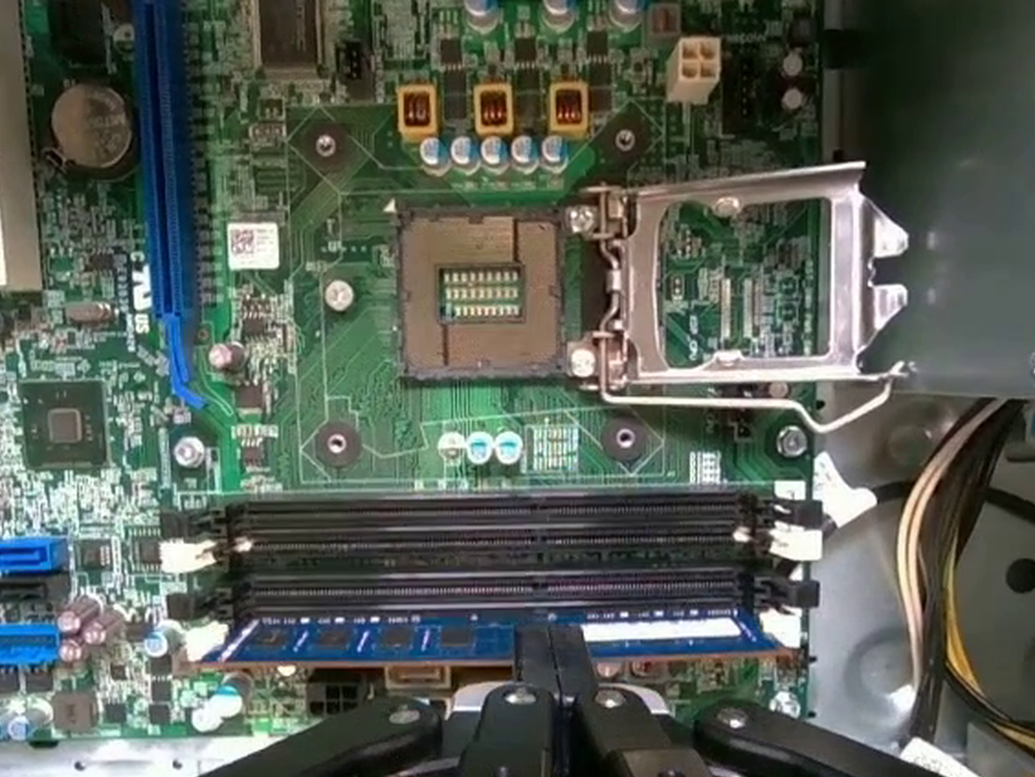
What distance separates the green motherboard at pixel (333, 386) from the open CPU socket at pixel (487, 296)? about 1.8 inches
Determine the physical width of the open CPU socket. about 1.6 inches
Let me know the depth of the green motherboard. about 7.4 inches
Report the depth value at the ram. about 7.0 inches
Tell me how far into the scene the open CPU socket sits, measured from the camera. about 7.3 inches
